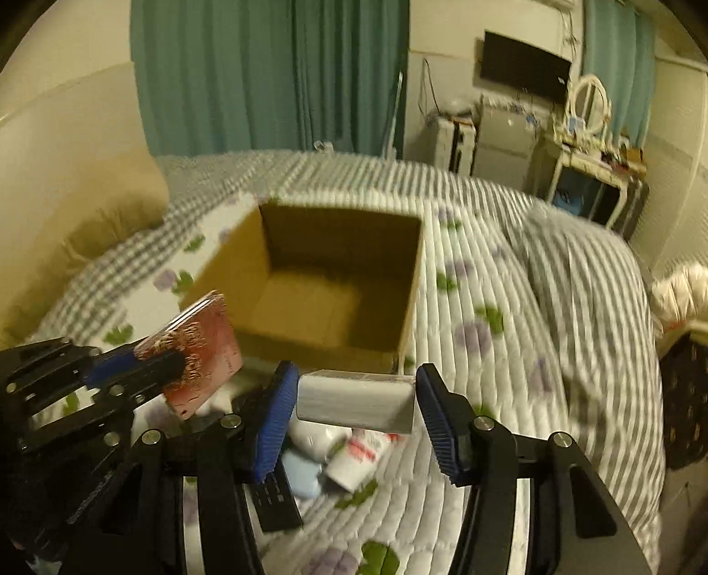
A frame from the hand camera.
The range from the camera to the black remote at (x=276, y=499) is 0.183 meters.
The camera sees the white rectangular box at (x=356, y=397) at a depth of 0.108 meters.
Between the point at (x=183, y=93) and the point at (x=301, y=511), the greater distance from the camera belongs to the point at (x=183, y=93).
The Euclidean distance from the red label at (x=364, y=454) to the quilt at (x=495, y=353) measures 0.171 meters.
